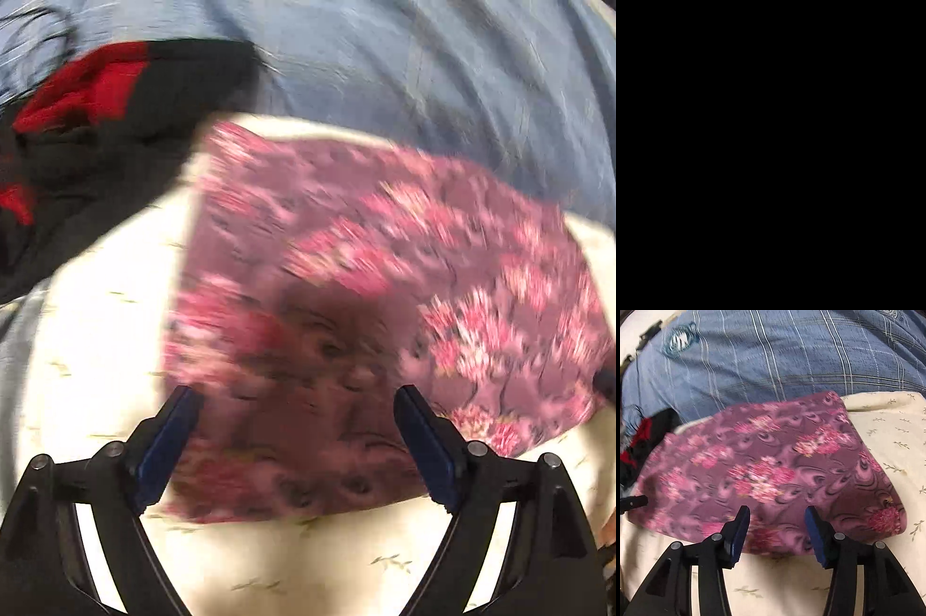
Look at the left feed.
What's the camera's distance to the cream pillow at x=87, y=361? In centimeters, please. It's 13cm away.
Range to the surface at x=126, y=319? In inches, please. Somewhere near 6in.
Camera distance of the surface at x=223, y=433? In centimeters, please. Estimated at 12cm.
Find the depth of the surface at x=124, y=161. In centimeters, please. 17cm, roughly.
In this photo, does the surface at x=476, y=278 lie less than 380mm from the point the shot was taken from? yes
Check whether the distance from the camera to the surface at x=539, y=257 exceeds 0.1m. yes
